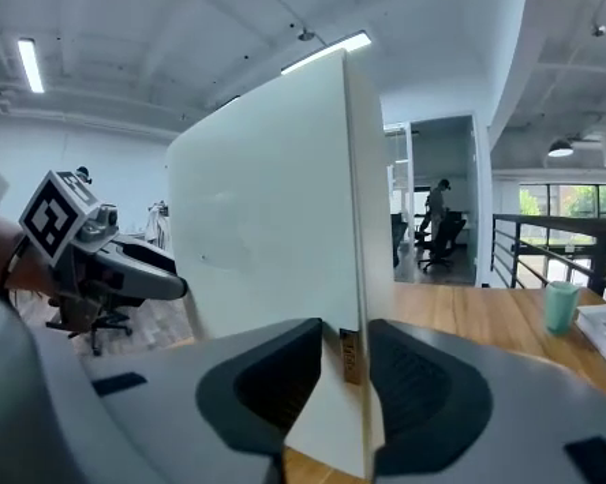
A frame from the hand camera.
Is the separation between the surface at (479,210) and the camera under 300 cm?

yes

